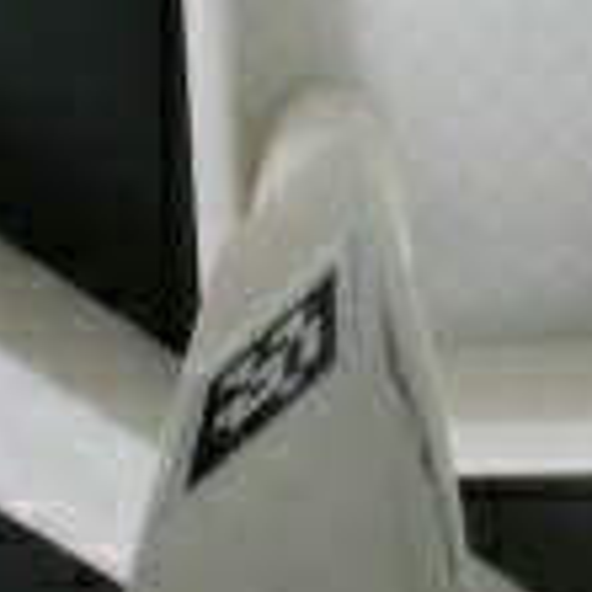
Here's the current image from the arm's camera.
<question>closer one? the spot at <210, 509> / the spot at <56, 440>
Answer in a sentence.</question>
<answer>Of the spot at <210, 509> and the spot at <56, 440>, the camera is closer to the spot at <210, 509>.</answer>
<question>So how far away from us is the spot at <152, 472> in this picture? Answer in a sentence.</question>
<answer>The estimated depth of the spot at <152, 472> from the camera is 17.7 cm.</answer>
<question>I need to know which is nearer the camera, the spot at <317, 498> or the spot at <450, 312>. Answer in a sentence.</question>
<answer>Between the spot at <450, 312> and the spot at <317, 498>, the nearer to the camera turns out to be the spot at <317, 498>.</answer>
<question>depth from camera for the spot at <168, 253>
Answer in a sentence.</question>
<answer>The camera depth at the spot at <168, 253> is 19.9 cm.</answer>
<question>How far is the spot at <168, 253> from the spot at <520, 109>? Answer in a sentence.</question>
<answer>Measured point to point, the spot at <168, 253> and the spot at <520, 109> are 8.2 cm apart.</answer>
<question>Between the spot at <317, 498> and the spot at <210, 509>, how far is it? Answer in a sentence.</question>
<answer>The Euclidean distance from the spot at <210, 509> to the spot at <317, 498> measures 1.8 cm.</answer>
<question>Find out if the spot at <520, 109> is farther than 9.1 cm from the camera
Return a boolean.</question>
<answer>True</answer>
